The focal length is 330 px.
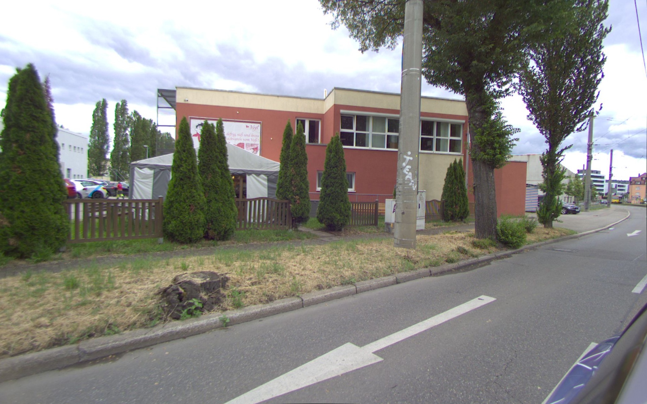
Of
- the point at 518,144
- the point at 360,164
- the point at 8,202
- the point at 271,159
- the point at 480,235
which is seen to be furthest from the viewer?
the point at 360,164

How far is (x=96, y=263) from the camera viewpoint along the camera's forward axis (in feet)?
20.8

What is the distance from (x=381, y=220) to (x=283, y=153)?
6.70 m

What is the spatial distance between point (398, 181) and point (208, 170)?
16.2ft

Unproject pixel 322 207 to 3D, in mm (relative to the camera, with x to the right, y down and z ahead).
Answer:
(114, 307, 11592)

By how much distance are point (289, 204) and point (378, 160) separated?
9.96 m

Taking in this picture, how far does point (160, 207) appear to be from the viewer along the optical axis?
319 inches

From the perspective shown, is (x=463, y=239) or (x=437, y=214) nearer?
(x=463, y=239)

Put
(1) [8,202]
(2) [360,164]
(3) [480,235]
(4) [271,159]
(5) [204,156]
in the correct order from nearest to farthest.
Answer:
(1) [8,202], (5) [204,156], (3) [480,235], (4) [271,159], (2) [360,164]

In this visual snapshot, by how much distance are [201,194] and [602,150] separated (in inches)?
1646

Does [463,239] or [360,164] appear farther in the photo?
[360,164]

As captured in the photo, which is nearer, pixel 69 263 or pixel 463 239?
pixel 69 263

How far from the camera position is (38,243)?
6343mm

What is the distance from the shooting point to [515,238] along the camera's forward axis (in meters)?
9.99

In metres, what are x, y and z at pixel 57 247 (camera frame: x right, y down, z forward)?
(-5.23, 0.96, 6.69)

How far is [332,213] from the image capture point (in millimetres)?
11410

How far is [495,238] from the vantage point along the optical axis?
9.94m

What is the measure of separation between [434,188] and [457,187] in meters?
3.26

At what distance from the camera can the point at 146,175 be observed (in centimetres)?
1152

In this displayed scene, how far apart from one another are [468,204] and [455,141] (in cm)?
543

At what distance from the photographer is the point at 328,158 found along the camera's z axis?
11.7 meters

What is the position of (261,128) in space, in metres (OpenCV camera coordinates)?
(-3.50, -4.08, 20.25)

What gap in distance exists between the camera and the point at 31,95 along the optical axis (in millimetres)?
6390
